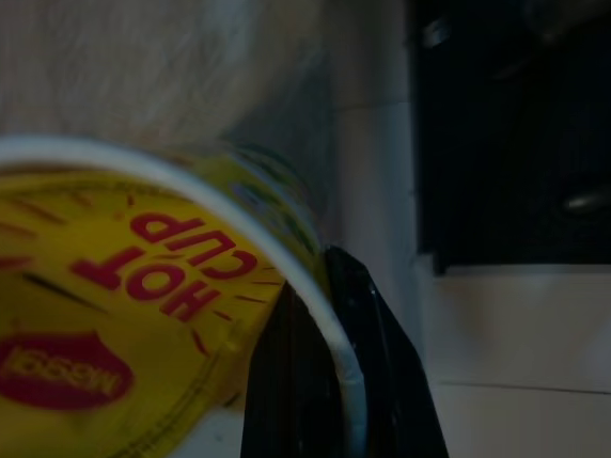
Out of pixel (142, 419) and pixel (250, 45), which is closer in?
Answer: pixel (142, 419)
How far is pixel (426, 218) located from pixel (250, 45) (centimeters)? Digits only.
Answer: 73.4
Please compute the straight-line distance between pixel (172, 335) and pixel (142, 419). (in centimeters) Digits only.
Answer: 2.0
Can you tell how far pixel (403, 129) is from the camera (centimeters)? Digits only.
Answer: 85.3
